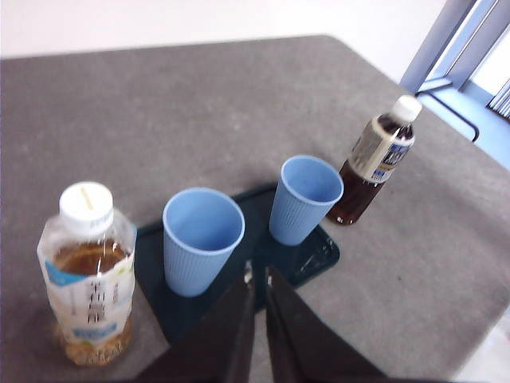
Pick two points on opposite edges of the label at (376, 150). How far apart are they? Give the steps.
Physical size ≈ 6.0 cm
Edge pixels: (358, 140), (397, 163)
Size in the image = sqrt((397 - 358)^2 + (163 - 140)^2) = 45 px
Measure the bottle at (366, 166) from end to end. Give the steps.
Physical size ≈ 21.9 cm
Edge pixels: (330, 219), (414, 98)
Size in the image = sqrt((414 - 330)^2 + (219 - 98)^2) = 147 px
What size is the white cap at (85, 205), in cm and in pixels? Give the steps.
Physical size ≈ 3.4 cm
Edge pixels: (85, 182), (87, 235)
Size in the image = sqrt((87 - 85)^2 + (235 - 182)^2) = 53 px
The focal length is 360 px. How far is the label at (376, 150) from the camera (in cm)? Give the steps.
Depth = focal length * physical size / size in the image = 360 * 6.0 / 45 = 48.0 cm
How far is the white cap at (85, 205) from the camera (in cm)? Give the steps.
Depth = focal length * physical size / size in the image = 360 * 3.4 / 53 = 23.1 cm
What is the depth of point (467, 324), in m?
0.518
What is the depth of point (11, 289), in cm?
38.2
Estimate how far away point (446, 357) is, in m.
0.472
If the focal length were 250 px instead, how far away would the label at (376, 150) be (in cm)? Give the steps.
Depth = focal length * physical size / size in the image = 250 * 6.0 / 45 = 33.3 cm
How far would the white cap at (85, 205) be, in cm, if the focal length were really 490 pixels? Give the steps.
Depth = focal length * physical size / size in the image = 490 * 3.4 / 53 = 31.4 cm
